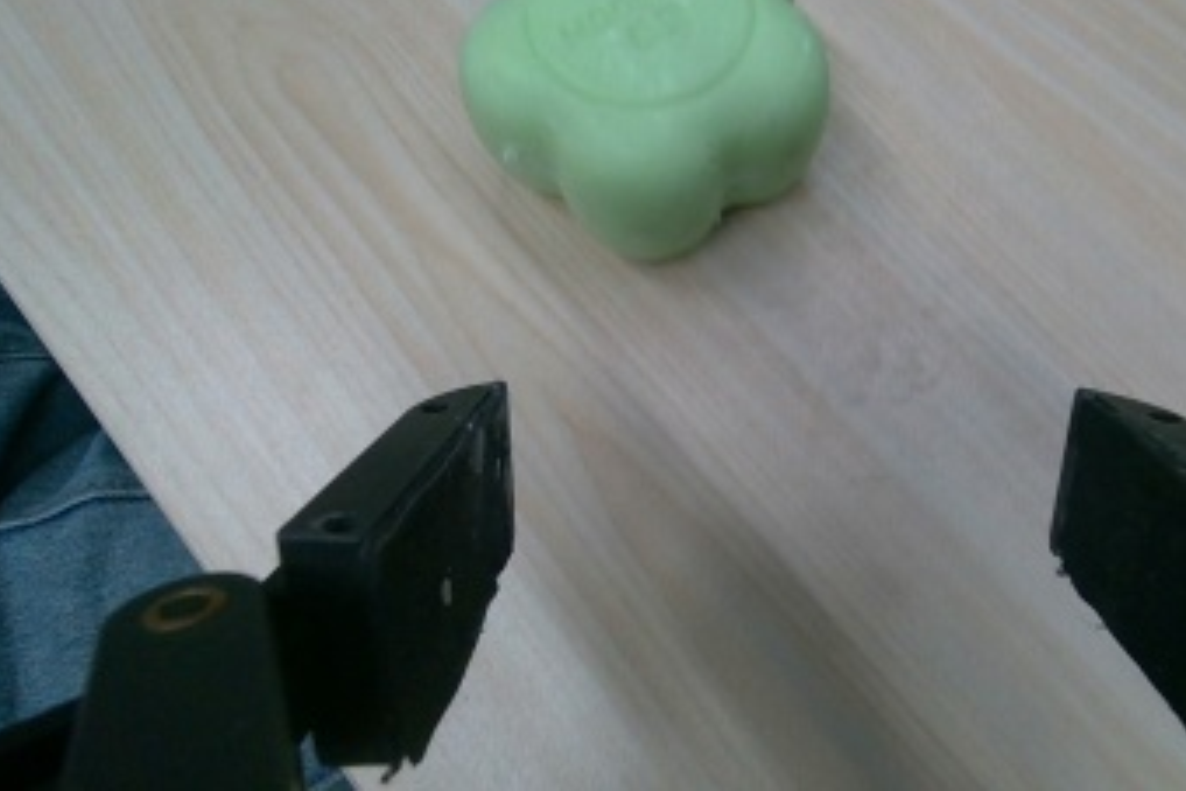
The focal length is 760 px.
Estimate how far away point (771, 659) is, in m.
0.135
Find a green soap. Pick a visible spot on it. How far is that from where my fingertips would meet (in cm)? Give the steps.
Where the fingertips would meet: at (769, 414), depth ≈ 11.2 cm
Green soap: at (648, 85), depth ≈ 12.4 cm
Forward = object depth - fingertip depth = 12.4 - 11.2 = 1.2 cm
Right of the fingertips ≈ -1.9 cm
Down from the fingertips ≈ -5.3 cm
Straight-line distance = sqrt(forward^2 + right^2 + down^2) = sqrt(1.2^2 + (-1.9)^2 + (-5.3)^2) = 5.8 cm
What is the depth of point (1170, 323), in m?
0.151
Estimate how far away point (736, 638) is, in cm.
13.6
